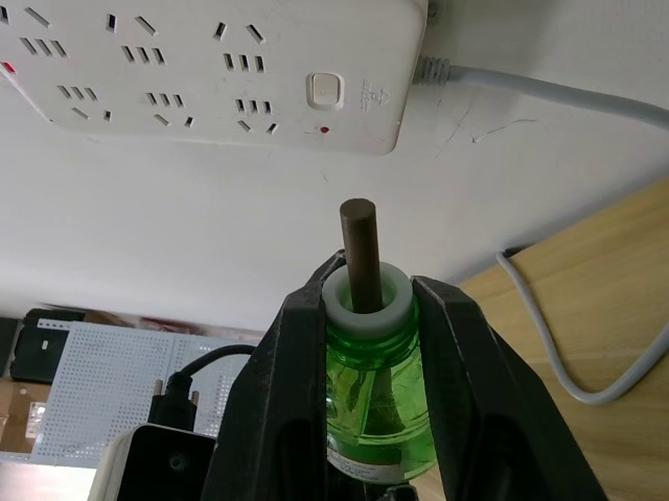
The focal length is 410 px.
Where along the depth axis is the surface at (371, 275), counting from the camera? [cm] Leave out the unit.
8.6
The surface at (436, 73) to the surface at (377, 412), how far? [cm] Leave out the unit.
15.5
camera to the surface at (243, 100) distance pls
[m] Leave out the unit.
0.175
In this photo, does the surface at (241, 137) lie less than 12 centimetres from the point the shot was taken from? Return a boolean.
false
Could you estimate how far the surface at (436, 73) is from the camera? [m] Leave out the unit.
0.186
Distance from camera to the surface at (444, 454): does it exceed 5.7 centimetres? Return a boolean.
true
